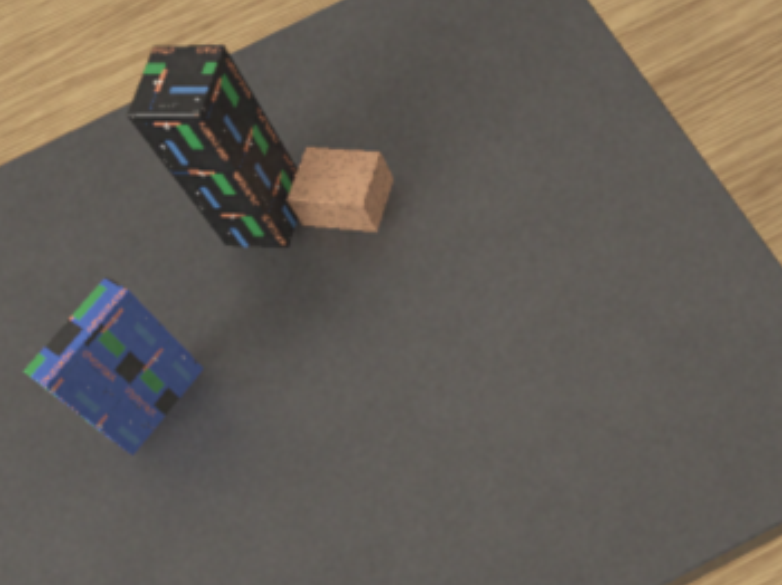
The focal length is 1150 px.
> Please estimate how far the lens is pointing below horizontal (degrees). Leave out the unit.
56
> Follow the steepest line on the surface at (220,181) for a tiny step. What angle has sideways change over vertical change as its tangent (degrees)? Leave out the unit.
0
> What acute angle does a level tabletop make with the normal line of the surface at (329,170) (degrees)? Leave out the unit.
90
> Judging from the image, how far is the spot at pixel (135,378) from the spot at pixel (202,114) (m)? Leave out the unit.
0.205
